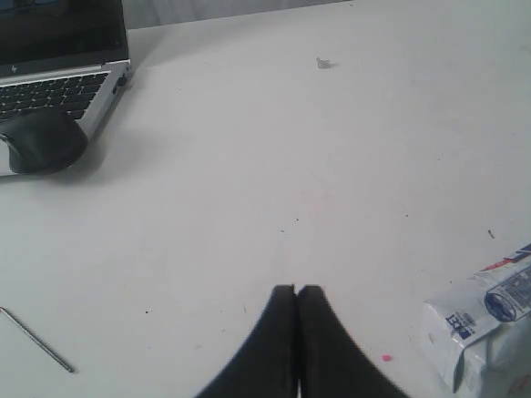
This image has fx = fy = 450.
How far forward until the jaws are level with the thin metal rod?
134 millimeters
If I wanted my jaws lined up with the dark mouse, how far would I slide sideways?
left by 219 millimeters
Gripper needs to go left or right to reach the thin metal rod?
left
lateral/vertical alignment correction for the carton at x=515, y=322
right by 93 millimeters and down by 43 millimeters
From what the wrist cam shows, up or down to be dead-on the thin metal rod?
down
